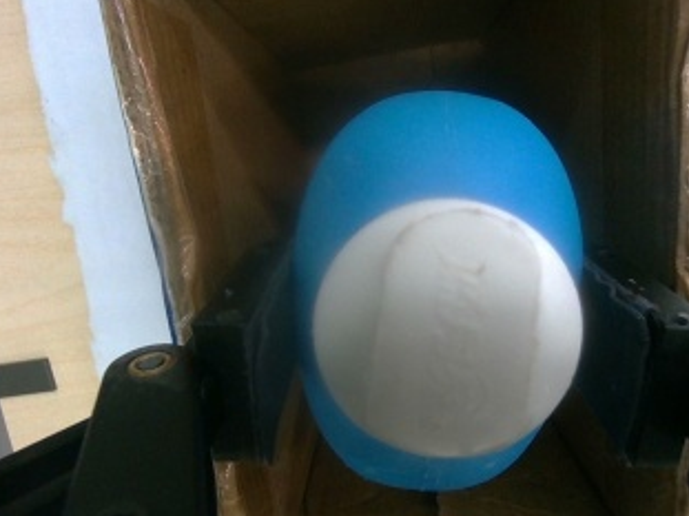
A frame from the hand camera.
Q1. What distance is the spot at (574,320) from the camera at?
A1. 2.9 inches.

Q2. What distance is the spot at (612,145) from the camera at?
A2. 4.1 inches.

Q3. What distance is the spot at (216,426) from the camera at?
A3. 3.0 inches.

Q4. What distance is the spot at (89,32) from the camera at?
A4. 9.6 inches.

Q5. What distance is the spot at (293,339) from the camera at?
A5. 3.6 inches.

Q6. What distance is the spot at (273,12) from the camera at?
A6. 5.8 inches.

